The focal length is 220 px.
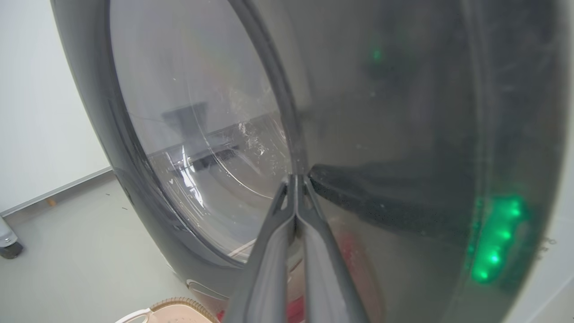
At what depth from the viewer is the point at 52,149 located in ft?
2.409

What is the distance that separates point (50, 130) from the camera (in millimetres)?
716

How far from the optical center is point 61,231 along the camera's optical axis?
73.7cm

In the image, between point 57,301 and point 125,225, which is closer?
point 57,301

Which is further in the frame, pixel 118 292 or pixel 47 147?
pixel 47 147

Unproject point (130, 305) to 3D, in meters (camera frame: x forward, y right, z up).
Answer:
(0.525, -0.378, -0.354)

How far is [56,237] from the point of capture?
2.351ft

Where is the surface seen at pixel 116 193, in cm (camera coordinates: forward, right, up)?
(91.7, -70.7, -13.8)

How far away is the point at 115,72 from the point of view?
0.790 ft

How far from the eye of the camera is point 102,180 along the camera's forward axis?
1.006 metres

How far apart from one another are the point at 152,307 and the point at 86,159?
73.8 cm

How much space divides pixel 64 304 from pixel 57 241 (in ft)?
0.938

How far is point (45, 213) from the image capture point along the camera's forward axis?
0.817m

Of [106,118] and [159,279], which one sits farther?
[159,279]

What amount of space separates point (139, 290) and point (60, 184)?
1.842 ft

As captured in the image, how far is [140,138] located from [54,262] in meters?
0.687

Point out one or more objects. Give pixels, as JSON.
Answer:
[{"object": "door", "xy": [404, 134]}]

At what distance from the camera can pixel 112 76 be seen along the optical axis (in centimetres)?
24.4
